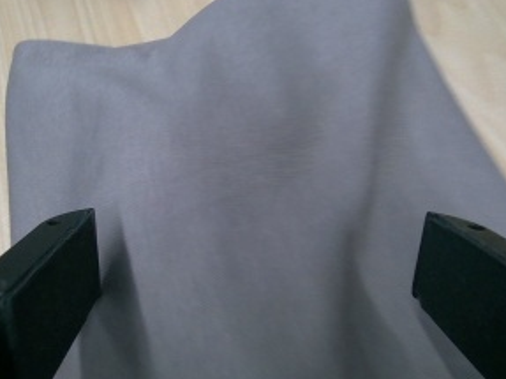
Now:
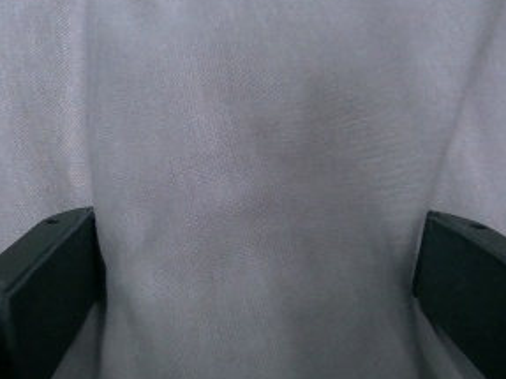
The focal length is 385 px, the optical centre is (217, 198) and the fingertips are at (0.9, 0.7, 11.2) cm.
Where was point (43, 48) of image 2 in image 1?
[62, 110]
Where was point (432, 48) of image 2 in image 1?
[339, 99]
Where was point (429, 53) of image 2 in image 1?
[337, 103]
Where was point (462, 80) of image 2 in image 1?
[369, 117]
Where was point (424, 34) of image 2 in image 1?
[331, 90]
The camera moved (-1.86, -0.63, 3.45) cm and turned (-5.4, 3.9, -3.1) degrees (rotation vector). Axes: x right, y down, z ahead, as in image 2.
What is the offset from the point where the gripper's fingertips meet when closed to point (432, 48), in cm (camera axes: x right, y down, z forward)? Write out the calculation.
In image 1: (339, 99)
Lens distortion: small
With the camera's turn undone = (339, 99) rotated by (5.4, -3.9, 3.1) degrees = (320, 68)
Shift in x = 320 − 432 = -112 px
Pixels from centre = 320 − 217 = 103 px
Depth = (focal length × move right − pixels from centre × move ahead) ÷ shift = (385 × (-1.86) − 103 × 3.45) ÷ (-112) = (-716.1 − 355.35) ÷ (-112) = -1071.45 ÷ (-112) = 9.6 cm
Right of the camera = (x − centre x) × depth ÷ focal length = (432 − 217) × 9.6 ÷ 385 = 5.4 cm
Down from the camera = (y − centre y) × depth ÷ focal length = (48 − 198) × 9.6 ÷ 385 = -3.7 cm
Offset = (right, down, depth) − fingertips = (5.4, -3.7, 9.6) − (0.9, 0.7, 11.2) = (4.5, -4.4, -1.6) cm
Between the fingers? no
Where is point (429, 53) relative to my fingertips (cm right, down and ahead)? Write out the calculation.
In image 1: (337, 103)
Lens distortion: small
With the camera's turn undone = (337, 103) rotated by (5.4, -3.9, 3.1) degrees = (318, 72)
Shift in x = 318 − 429 = -111 px
Pixels from centre = 318 − 217 = 101 px
Depth = (focal length × move right − pixels from centre × move ahead) ÷ shift = (385 × (-1.86) − 101 × 3.45) ÷ (-111) = (-716.1 − 348.45) ÷ (-111) = -1064.55 ÷ (-111) = 9.6 cm
Right of the camera = (x − centre x) × depth ÷ focal length = (429 − 217) × 9.6 ÷ 385 = 5.3 cm
Down from the camera = (y − centre y) × depth ÷ focal length = (53 − 198) × 9.6 ÷ 385 = -3.6 cm
Offset = (right, down, depth) − fingertips = (5.3, -3.6, 9.6) − (0.9, 0.7, 11.2) = (4.4, -4.3, -1.6) cm
Between the fingers? no
